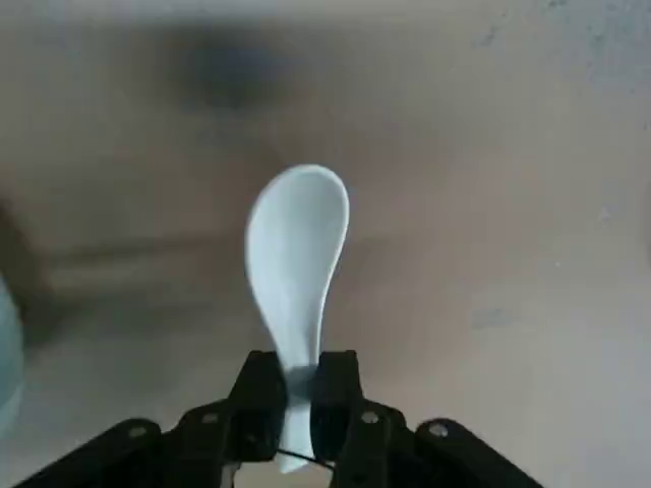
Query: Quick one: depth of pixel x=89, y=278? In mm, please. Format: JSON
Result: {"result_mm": 198}
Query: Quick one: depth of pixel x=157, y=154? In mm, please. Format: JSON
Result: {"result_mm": 175}
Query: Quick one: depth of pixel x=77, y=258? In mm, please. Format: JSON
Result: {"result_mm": 192}
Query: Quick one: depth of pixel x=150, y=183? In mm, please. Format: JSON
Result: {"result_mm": 181}
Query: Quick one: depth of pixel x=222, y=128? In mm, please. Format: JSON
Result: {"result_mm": 175}
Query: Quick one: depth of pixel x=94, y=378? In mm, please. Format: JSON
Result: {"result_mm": 231}
